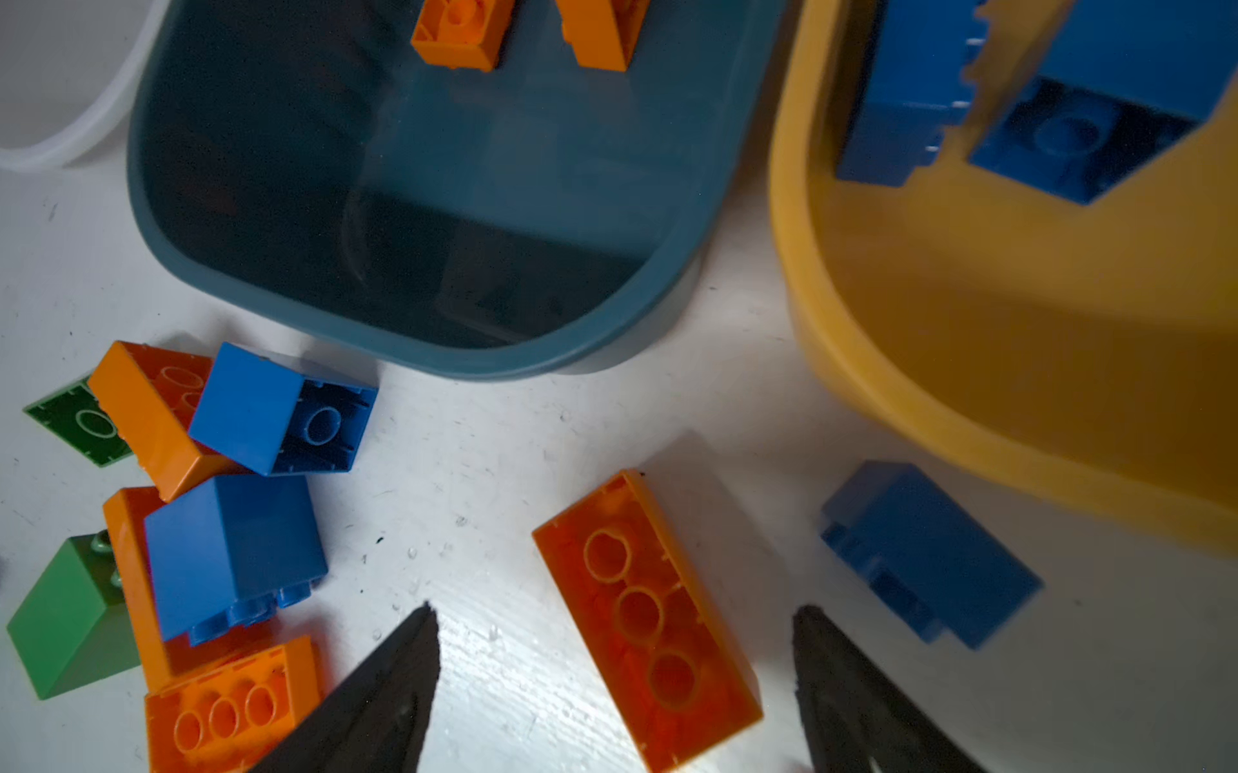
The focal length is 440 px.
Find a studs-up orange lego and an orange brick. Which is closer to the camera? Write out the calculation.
Studs-up orange lego: pixel (672, 664), depth ≈ 11.1 cm
Orange brick: pixel (174, 661), depth ≈ 13.4 cm
Compare the depths: 11.1 < 13.4
Closer: studs-up orange lego
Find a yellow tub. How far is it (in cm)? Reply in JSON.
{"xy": [1012, 320], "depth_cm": 11.8}
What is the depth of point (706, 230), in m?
0.076
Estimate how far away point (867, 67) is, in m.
0.114
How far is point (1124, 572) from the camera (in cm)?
10.7
